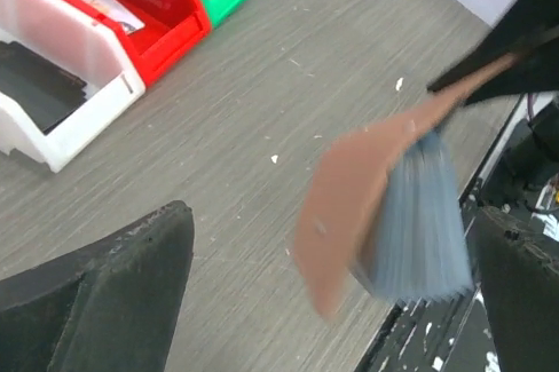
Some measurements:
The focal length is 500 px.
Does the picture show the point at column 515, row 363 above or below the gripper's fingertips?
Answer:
In the picture, the point at column 515, row 363 is below the gripper's fingertips.
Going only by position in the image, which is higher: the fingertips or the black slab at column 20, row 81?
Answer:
In the image, the black slab at column 20, row 81 appears higher than the fingertips.
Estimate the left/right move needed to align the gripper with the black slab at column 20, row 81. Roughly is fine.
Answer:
Roughly 30 centimetres to the left for the black slab at column 20, row 81.
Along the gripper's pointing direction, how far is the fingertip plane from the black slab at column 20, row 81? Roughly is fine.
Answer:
About 27 centimetres.
